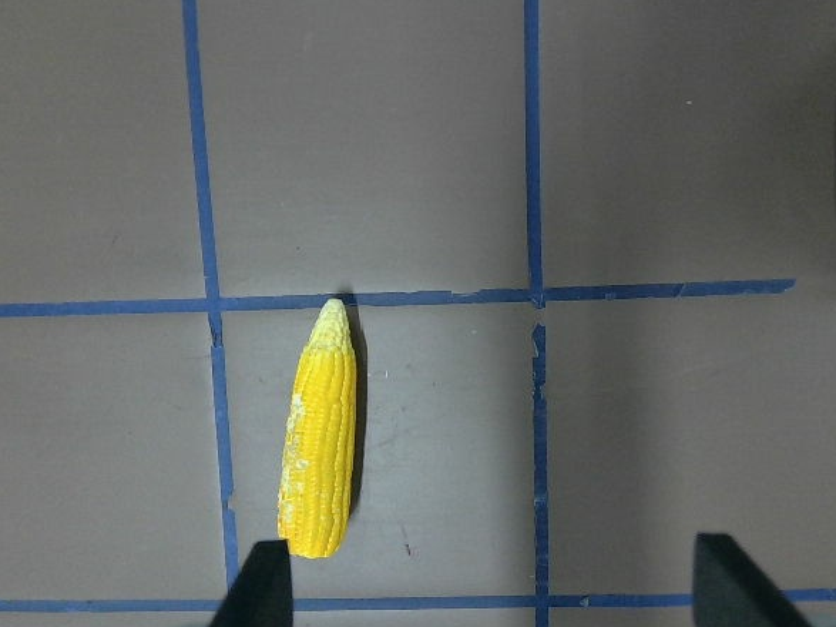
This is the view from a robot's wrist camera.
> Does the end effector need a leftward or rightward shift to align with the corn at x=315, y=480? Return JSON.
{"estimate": "left"}
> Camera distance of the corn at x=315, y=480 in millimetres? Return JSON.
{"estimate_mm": 456}
